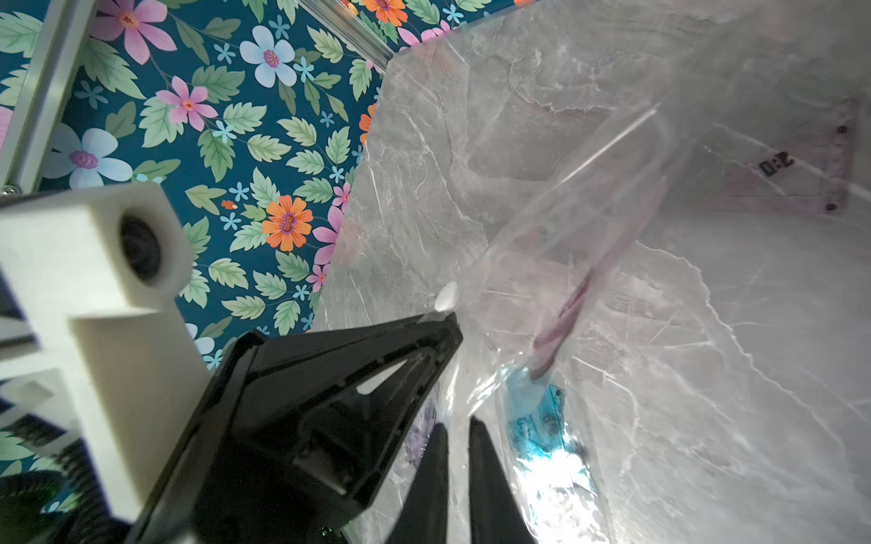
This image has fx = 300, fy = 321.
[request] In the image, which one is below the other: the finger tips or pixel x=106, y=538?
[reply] pixel x=106, y=538
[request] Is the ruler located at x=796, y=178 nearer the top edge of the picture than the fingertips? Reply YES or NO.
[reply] YES
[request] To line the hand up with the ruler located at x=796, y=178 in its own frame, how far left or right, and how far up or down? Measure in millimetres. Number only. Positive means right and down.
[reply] [237, -44]
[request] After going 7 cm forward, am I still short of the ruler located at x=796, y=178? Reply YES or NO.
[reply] YES
